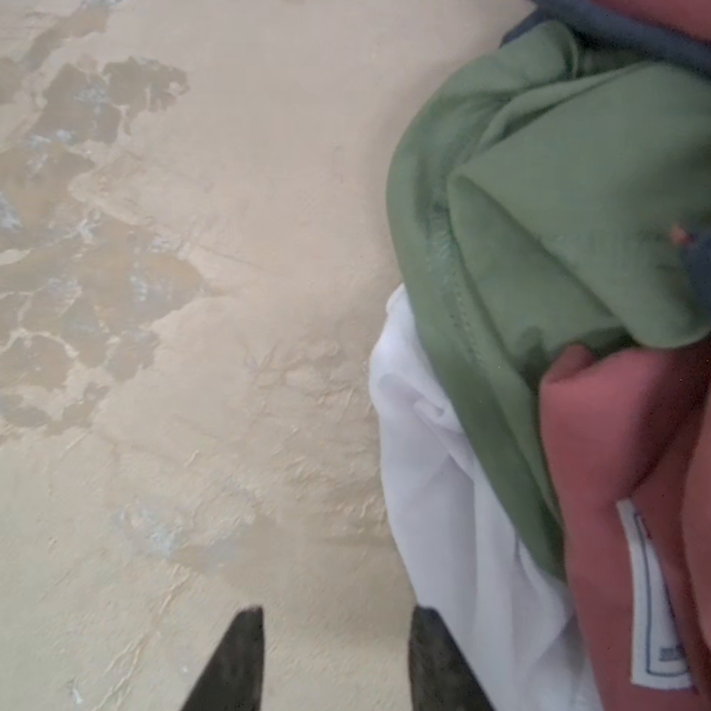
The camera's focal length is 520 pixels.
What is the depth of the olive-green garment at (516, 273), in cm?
12.4
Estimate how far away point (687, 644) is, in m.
0.12
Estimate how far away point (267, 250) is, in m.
0.19
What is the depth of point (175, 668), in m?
0.15
